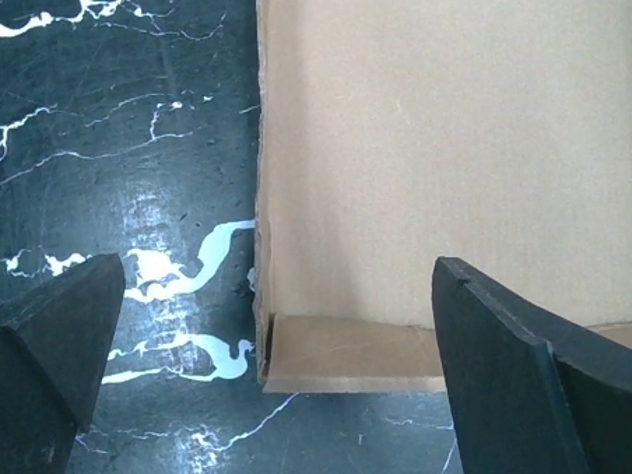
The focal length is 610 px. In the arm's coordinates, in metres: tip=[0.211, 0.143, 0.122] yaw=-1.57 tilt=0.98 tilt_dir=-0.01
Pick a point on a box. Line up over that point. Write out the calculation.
Box: at (580, 115)
Spot straight below the gripper: (278, 267)
Gap right in the picture: about 0.131 m
Gap up in the picture: about 0.065 m
Picture right, in the arm's axes = (cos(yaw), sin(yaw)) = (cos(-1.57), sin(-1.57)) = (0.001, -1.000)
Picture up, in the arm's axes = (-sin(yaw), cos(yaw)) = (1.000, 0.001)
Move = gap right * picture right + gap up * picture up = 0.131 * (0.001, -1.000) + 0.065 * (1.000, 0.001) = (0.065, -0.131) m
Target = tip + move = (0.211, 0.143) + (0.065, -0.131) = (0.276, 0.012) m
Distance to move = sqrt(0.065^2 + (-0.131)^2) = 0.146 m
Lined up before moving (within 0.02 m)? 0.146 >= 0.02, so no
